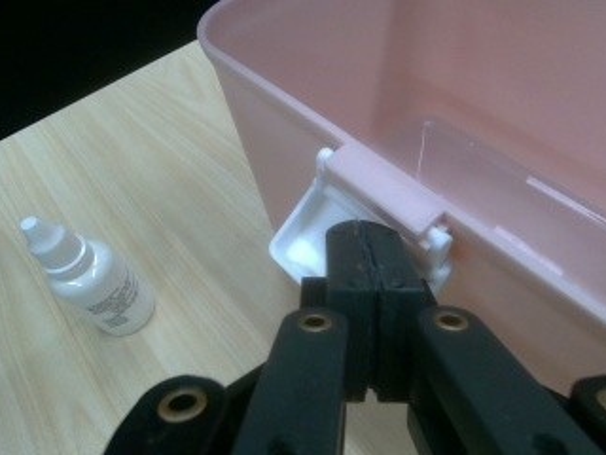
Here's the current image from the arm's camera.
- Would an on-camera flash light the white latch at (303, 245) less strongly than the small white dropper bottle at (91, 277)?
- no
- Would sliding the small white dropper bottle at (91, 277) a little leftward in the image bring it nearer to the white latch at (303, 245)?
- no
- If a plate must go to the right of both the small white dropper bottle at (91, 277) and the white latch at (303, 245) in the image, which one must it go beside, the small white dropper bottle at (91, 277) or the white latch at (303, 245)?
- the white latch
